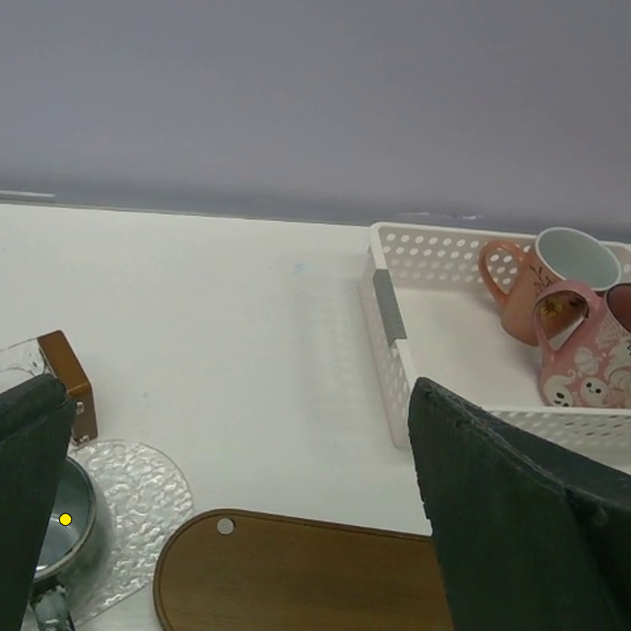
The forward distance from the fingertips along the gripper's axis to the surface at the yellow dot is 5.6 centimeters.
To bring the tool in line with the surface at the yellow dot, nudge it left.
